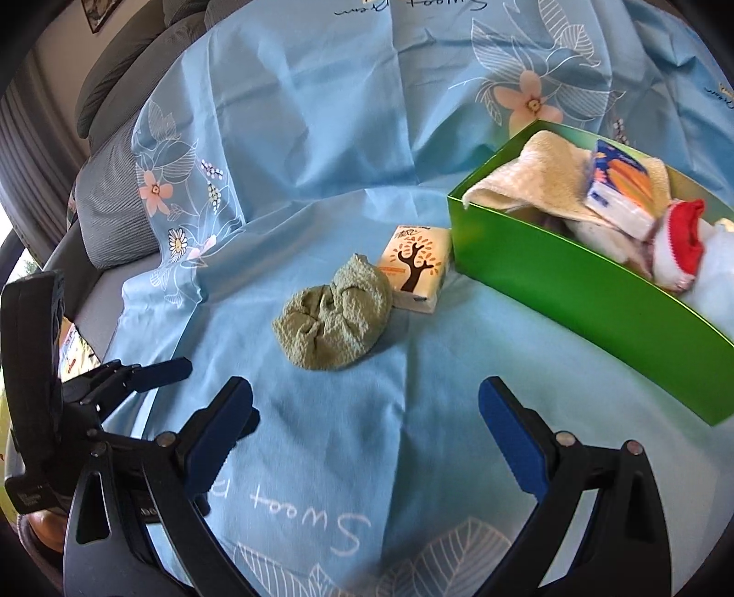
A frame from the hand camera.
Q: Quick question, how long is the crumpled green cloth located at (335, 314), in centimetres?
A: Estimated 9.4 cm.
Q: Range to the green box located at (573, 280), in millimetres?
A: Approximately 130 mm.
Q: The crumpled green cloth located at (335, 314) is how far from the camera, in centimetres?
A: About 19.9 cm from the camera.
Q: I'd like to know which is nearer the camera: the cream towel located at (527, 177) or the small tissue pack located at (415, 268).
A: the cream towel
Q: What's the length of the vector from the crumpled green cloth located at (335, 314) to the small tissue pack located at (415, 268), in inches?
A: roughly 2.6 in
